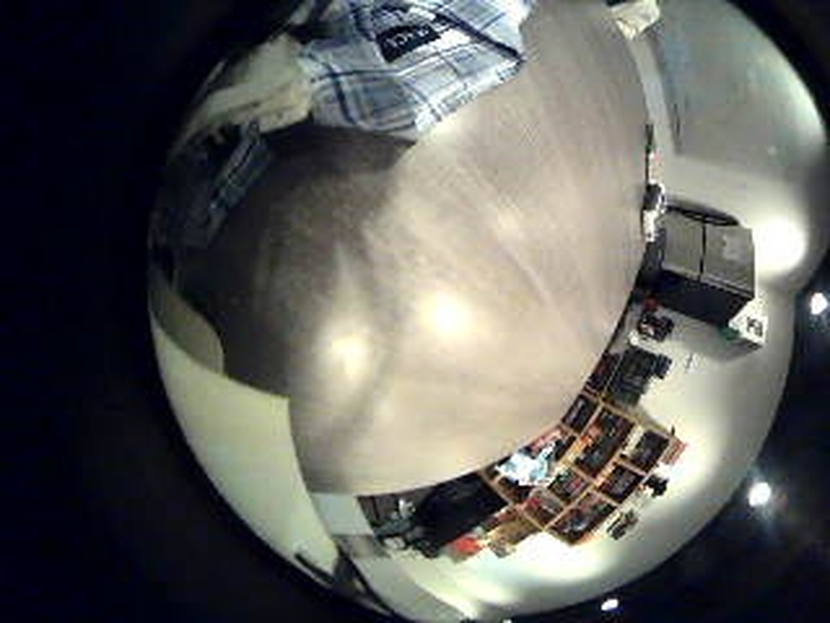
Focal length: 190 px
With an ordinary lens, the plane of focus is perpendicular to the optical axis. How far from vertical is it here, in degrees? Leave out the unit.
59
